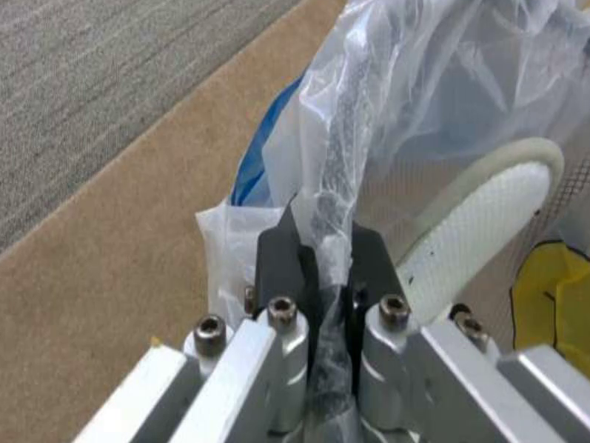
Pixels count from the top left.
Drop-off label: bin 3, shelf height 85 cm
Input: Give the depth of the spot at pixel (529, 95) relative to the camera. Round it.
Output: ~17 cm
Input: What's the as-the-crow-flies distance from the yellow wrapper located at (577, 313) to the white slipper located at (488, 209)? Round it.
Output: ~8 cm
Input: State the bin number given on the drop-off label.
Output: Bin 3
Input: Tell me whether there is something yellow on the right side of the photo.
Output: Yes, there is something yellow at the right edge.
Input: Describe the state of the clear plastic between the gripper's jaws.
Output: Bunched up and pinched
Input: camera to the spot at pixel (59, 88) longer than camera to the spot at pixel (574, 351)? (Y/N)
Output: Y
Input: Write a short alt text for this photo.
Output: A robot gripper pinches clear plastic above a brown and grey carpeted floor, beside a white object and something yellow.
